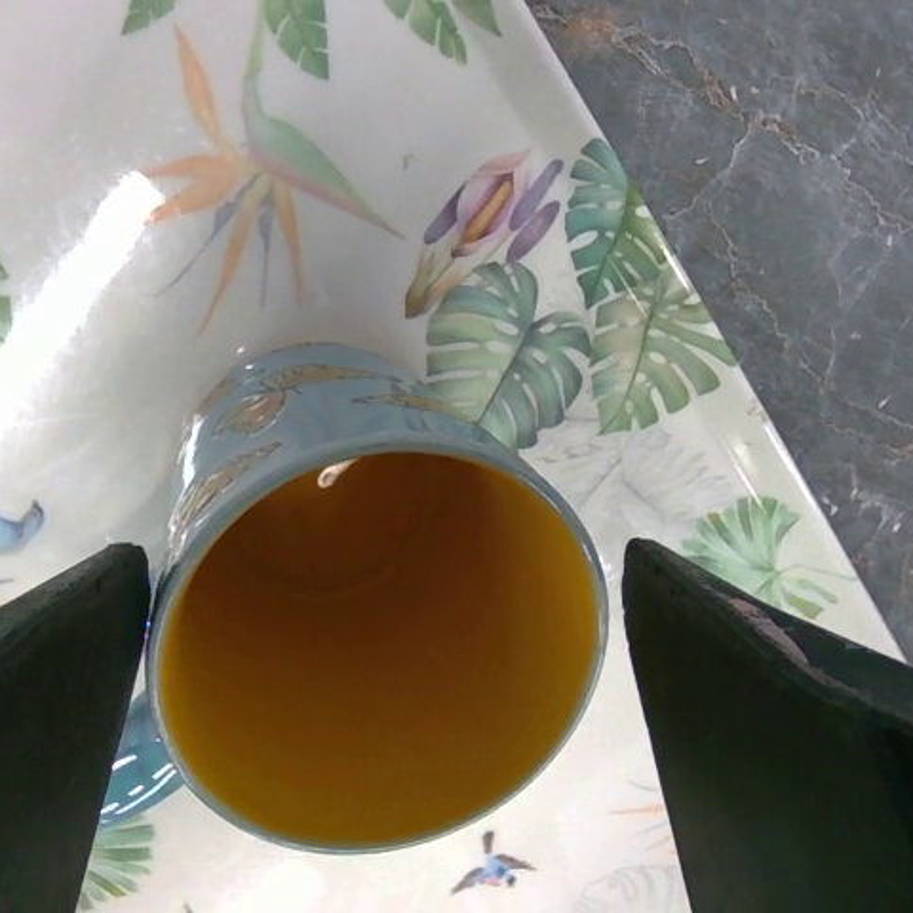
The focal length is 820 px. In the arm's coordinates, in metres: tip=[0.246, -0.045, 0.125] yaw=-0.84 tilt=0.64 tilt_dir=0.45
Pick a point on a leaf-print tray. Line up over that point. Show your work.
Leaf-print tray: at (44, 200)
Going straight down, the gripper lands at: (310, 425)
Error right in the image ≈ -0.070 m
Error up in the image ≈ 0.067 m
Image right, in the arm's axes = (cos(yaw), sin(yaw)) = (cos(-0.84), sin(-0.84)) = (0.667, -0.745)
Image up, in the arm's axes = (-sin(yaw), cos(yaw)) = (0.745, 0.667)
Move = error right × image right + error up × image up = -0.070 × (0.667, -0.745) + 0.067 × (0.745, 0.667) = (0.003, 0.097) m
New position = tip + move = (0.246, -0.045) + (0.003, 0.097) = (0.249, 0.052) m
Distance to move = √(0.003² + 0.097²) = 0.097 m
Lined up before moving (within 0.02 m)? 0.097 ≥ 0.02, so no
